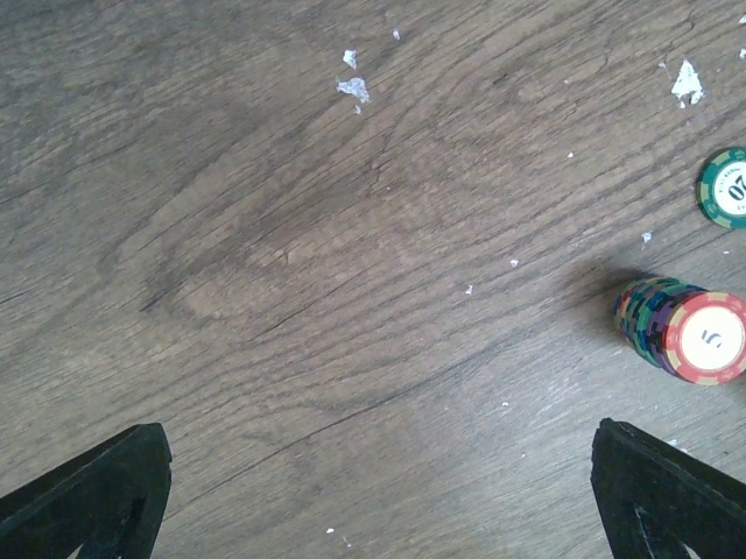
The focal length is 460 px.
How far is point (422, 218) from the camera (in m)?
0.23
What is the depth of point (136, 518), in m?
0.08
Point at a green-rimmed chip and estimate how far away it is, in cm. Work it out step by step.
Position in the image: (720, 192)
Opposite edges: (721, 151), (721, 225)
Size in the image = 225 - 151 = 74 px
Actual size ~ 3.6 cm
Distance from the camera = focal length * actual size / size in the image = 460 * 3.6 / 74 = 22.4 cm
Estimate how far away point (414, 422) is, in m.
0.23
